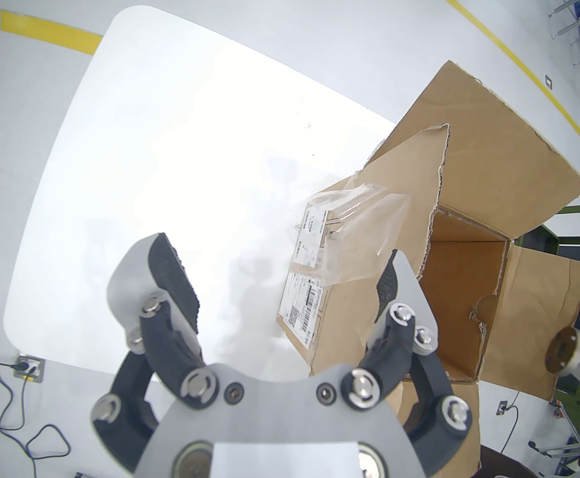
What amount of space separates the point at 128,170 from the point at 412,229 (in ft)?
1.265

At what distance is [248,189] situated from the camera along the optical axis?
14.73 inches

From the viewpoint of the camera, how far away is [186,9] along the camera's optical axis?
2.902 ft

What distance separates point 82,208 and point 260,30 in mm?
1194

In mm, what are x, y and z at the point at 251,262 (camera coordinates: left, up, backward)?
(53, -37, -379)

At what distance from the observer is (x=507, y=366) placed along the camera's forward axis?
1.072 feet

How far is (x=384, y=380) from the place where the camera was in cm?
6.7

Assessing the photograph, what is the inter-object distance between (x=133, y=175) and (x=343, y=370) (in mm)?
388

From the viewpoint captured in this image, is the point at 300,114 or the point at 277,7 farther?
the point at 277,7

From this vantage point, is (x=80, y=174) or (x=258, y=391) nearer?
(x=258, y=391)

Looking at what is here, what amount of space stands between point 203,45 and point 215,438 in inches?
19.66

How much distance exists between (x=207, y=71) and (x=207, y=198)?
0.216 metres

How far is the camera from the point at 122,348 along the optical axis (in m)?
0.327

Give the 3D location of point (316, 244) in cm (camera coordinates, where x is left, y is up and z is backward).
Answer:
(-4.8, -0.5, -29.2)

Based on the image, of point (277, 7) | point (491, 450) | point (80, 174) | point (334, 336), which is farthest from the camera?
point (277, 7)

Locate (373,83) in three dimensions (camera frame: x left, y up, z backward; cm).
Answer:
(-51.3, 88.2, -116.8)

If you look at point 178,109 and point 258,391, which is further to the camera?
point 178,109

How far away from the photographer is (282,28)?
1.015 meters

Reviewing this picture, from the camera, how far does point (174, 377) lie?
63 mm

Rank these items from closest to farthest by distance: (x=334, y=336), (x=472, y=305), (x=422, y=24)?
(x=334, y=336), (x=472, y=305), (x=422, y=24)

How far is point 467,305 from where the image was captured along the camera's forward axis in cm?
37.2

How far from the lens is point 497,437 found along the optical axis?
1476mm

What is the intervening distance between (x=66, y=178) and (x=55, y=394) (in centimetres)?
33.6
